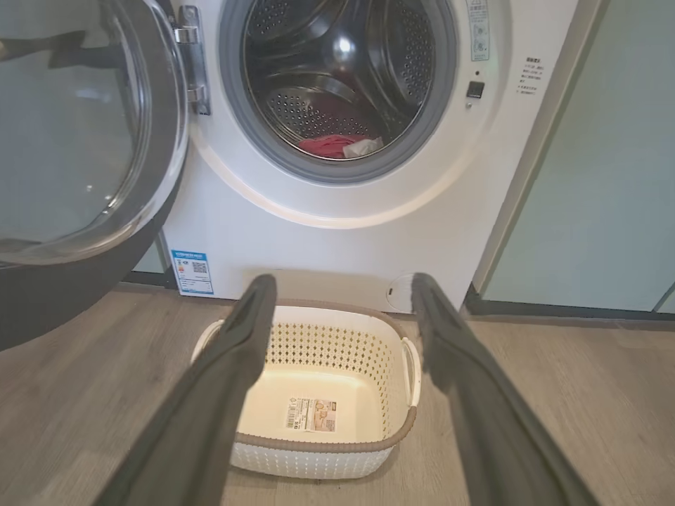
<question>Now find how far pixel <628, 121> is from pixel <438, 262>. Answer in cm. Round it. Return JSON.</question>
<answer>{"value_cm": 38}</answer>
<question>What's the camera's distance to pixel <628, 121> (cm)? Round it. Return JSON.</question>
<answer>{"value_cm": 50}</answer>
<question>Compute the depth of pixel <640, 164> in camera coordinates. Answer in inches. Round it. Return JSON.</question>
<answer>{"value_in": 21}</answer>
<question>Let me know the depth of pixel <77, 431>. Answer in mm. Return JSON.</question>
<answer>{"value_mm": 564}</answer>
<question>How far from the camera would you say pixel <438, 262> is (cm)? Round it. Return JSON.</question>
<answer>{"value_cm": 68}</answer>
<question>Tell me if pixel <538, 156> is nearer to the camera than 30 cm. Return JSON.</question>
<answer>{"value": false}</answer>
